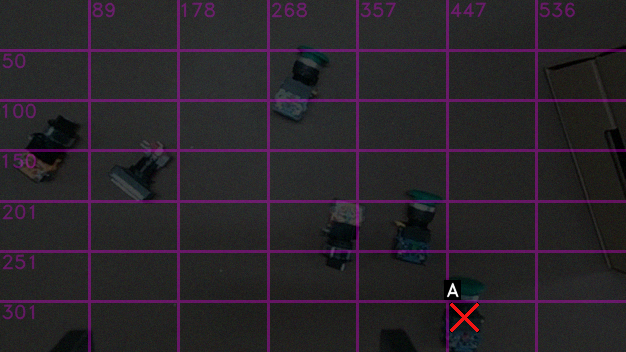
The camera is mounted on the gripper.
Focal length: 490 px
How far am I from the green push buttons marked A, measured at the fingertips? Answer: 44.7 centimetres
